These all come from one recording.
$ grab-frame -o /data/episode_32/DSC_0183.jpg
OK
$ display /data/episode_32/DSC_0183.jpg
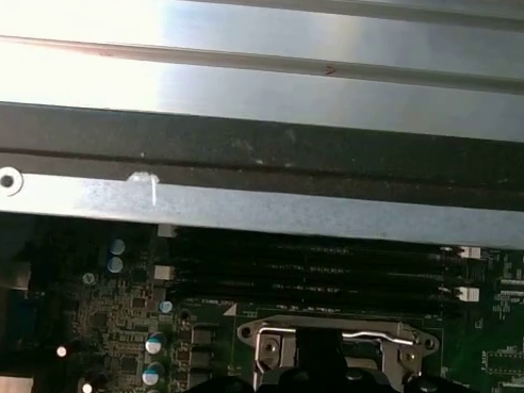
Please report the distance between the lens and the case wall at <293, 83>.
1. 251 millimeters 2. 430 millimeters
1
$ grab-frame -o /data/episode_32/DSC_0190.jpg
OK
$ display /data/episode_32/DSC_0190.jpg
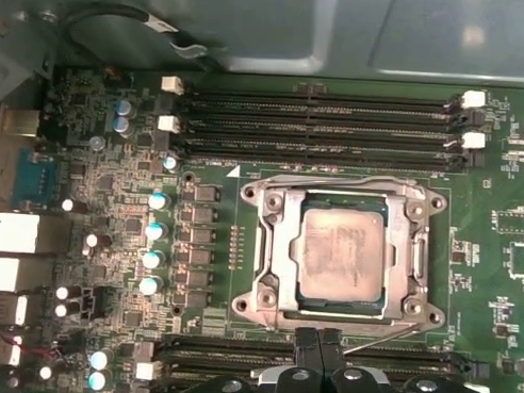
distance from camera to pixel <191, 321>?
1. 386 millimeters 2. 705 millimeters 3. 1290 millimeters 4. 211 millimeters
4
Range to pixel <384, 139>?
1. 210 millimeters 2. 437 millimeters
1
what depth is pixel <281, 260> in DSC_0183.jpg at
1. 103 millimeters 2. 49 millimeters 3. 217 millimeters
3
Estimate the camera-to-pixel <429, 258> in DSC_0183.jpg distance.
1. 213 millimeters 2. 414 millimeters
1
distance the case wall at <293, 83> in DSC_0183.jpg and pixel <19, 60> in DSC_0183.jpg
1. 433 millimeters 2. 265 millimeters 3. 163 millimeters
3
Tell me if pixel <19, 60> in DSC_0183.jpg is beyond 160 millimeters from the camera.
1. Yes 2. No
1
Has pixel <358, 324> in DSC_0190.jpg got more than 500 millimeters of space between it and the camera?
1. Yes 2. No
2
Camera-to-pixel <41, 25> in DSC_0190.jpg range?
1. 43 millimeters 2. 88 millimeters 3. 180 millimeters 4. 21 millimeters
3
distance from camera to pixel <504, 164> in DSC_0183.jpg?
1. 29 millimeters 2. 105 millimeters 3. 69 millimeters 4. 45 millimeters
3
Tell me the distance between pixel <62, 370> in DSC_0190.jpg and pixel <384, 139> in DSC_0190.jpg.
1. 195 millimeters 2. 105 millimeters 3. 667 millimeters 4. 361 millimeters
1
